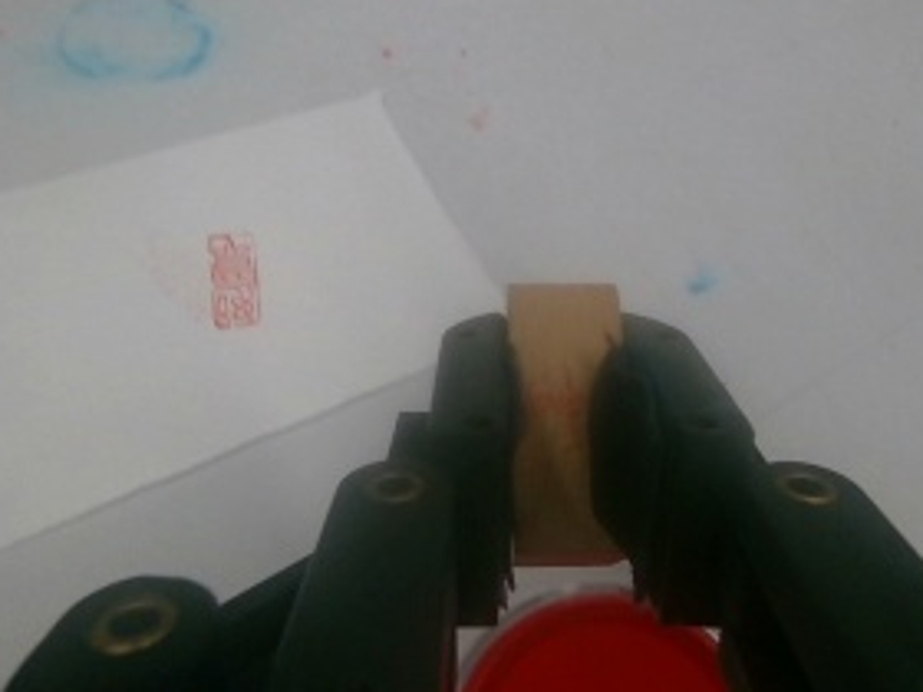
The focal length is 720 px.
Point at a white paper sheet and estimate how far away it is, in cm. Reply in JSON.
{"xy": [100, 380], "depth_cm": 18.9}
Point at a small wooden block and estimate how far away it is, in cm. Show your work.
Location: (562, 522)
Endpoints: (565, 288), (565, 561)
Apparent size = 561 − 288 = 273 px
Actual size ≈ 3.8 cm
Depth = focal length × actual size ÷ apparent size = 720 × 3.8 ÷ 273 = 10.0 cm
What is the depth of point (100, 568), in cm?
17.0
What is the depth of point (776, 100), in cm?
28.4
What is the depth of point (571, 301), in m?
0.104
